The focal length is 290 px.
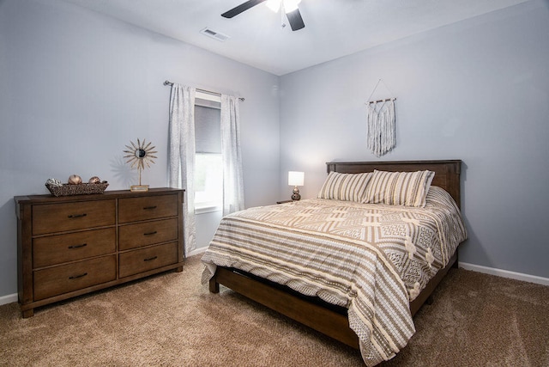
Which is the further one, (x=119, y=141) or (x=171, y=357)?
(x=119, y=141)

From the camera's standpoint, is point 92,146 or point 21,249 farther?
point 92,146

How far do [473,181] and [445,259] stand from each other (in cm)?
118

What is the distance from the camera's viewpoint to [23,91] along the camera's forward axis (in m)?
2.36

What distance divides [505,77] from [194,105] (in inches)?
130

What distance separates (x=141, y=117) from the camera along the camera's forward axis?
3082 mm

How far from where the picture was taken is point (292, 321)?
202 centimetres

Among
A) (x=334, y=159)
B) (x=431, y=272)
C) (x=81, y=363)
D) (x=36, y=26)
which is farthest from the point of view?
(x=334, y=159)

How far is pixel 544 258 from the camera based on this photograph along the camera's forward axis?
262 cm

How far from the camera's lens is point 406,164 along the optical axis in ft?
10.9

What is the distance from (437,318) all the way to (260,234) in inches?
55.0

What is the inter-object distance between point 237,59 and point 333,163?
77.4 inches

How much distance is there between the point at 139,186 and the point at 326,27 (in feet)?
8.36

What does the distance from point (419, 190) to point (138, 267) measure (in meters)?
2.79

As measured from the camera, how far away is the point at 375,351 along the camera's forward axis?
139 centimetres

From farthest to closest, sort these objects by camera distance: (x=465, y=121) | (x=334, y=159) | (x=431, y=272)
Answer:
(x=334, y=159)
(x=465, y=121)
(x=431, y=272)

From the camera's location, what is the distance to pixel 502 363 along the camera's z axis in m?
1.57

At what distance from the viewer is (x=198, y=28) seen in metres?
3.07

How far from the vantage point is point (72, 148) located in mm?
2621

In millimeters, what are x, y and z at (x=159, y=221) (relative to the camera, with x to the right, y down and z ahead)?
(-1139, 372, 2822)

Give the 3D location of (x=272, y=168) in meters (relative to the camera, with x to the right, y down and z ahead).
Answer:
(-0.03, -0.25, 4.63)

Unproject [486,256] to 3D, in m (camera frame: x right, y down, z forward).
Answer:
(2.16, 0.74, 2.91)
